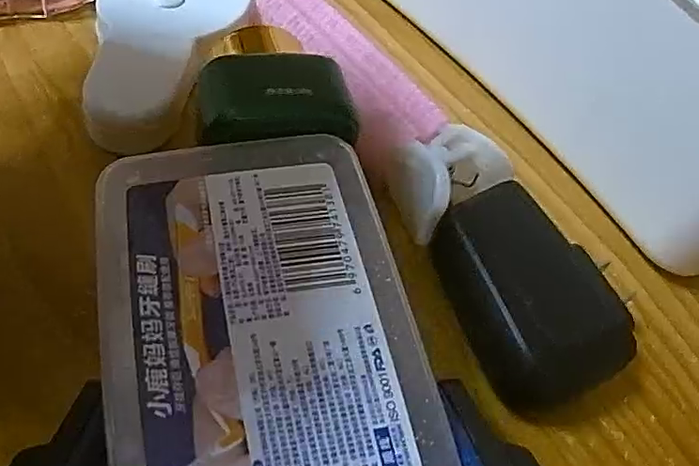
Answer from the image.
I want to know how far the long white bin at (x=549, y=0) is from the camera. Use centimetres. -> 15.3 centimetres
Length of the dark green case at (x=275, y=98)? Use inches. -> 1.4 inches
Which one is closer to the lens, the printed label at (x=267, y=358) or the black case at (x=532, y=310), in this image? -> The printed label
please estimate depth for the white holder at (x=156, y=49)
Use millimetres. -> 162 millimetres
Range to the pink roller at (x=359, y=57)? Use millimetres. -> 165 millimetres
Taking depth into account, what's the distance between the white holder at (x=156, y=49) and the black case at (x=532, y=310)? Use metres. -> 0.124 metres
